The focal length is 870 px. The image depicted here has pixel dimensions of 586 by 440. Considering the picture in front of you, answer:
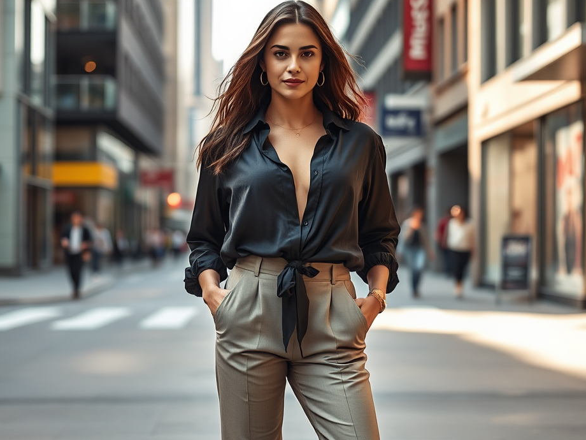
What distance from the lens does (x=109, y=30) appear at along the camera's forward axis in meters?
34.8

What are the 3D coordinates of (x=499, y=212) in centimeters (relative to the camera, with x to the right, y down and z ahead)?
(445, -16, 1875)

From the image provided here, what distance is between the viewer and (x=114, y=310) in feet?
47.6

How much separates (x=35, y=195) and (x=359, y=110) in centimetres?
2684

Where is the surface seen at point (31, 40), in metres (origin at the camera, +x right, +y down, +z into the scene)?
(-8.13, -5.58, 27.15)

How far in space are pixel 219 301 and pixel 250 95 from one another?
0.67 meters

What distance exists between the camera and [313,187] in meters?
2.50

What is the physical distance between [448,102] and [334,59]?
818 inches

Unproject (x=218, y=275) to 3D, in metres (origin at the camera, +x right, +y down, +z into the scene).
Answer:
(-0.23, 0.17, 2.70)

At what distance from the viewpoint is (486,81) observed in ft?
62.5

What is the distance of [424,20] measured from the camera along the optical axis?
24.6 meters

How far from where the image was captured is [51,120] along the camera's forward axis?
29975mm

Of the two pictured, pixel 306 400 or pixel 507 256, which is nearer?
pixel 306 400

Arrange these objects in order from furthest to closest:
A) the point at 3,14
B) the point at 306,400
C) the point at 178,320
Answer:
the point at 3,14
the point at 178,320
the point at 306,400

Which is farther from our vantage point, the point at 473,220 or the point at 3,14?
the point at 3,14

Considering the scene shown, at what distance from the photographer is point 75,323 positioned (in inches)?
481

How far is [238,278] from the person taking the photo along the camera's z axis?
2562mm

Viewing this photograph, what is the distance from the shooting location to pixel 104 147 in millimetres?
36973

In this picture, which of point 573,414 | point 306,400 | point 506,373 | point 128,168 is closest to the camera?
point 306,400

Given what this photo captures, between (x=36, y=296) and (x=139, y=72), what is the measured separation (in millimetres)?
28859

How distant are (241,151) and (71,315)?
11.6 meters

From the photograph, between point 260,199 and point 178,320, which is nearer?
point 260,199

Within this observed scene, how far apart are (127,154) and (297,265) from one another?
43590 millimetres
